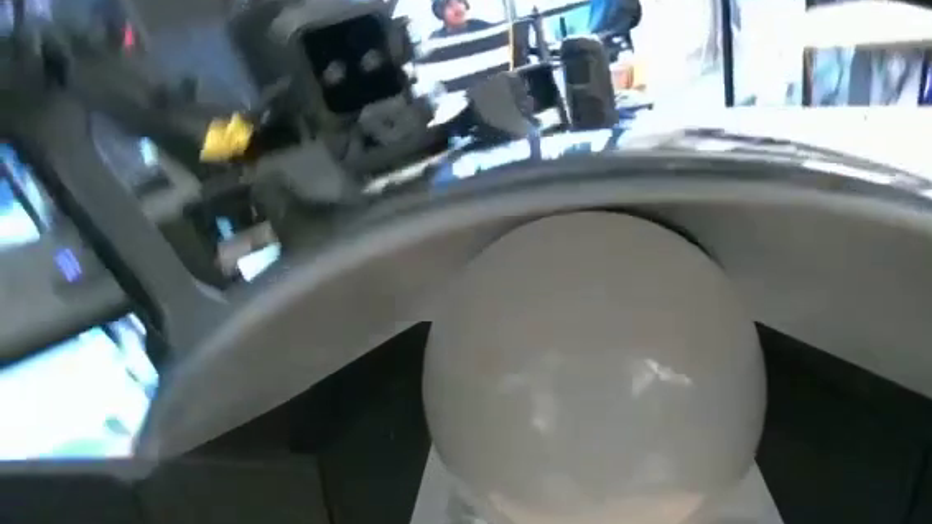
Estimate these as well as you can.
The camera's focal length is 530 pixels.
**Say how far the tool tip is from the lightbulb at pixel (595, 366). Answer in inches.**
Close to 1.3 inches.

